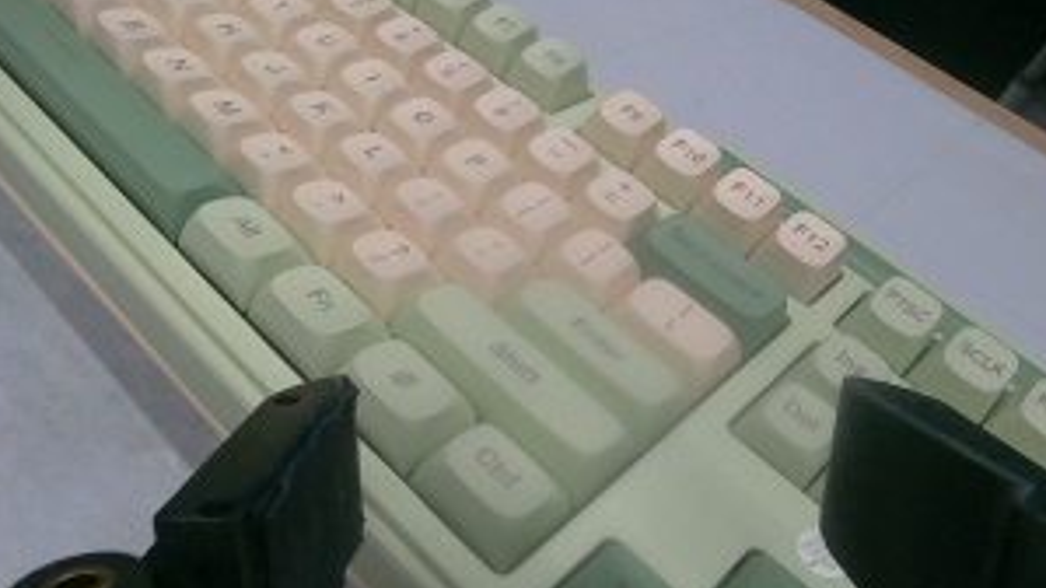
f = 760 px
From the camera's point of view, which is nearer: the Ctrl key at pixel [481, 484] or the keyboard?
It's the Ctrl key.
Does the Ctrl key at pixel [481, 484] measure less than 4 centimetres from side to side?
Yep
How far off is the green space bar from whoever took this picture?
Around 15.7 centimetres.
